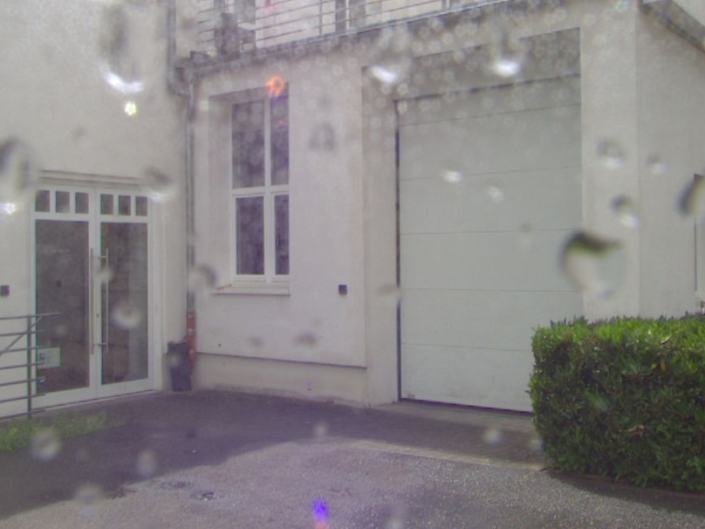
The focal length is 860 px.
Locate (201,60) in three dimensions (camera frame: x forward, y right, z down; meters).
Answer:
(11.07, -1.99, -2.58)

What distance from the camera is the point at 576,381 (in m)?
6.11

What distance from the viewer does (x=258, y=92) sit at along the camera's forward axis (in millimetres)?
10648

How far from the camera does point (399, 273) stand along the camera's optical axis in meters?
10.0

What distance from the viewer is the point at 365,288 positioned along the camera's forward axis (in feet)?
31.2

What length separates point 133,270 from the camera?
1105cm

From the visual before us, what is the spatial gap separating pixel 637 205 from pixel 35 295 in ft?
20.7

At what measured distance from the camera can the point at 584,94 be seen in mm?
8389

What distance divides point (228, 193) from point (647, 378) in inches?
261

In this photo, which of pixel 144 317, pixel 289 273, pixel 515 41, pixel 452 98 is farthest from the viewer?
pixel 144 317

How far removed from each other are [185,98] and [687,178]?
19.9 ft

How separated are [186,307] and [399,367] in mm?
2973

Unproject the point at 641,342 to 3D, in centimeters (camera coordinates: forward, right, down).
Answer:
(580, 188, 49)

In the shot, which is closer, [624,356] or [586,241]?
[624,356]

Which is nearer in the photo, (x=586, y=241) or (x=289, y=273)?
(x=586, y=241)

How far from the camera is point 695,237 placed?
929 centimetres

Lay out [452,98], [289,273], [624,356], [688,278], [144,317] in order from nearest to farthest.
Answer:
[624,356]
[688,278]
[452,98]
[289,273]
[144,317]

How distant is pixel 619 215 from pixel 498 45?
2.07 metres

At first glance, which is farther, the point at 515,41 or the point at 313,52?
the point at 313,52

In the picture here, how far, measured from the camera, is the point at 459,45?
8.78m

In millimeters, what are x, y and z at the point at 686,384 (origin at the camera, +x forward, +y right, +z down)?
(5642, 2105, 727)

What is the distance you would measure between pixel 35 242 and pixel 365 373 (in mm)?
3936

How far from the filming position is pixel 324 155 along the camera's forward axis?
9805mm
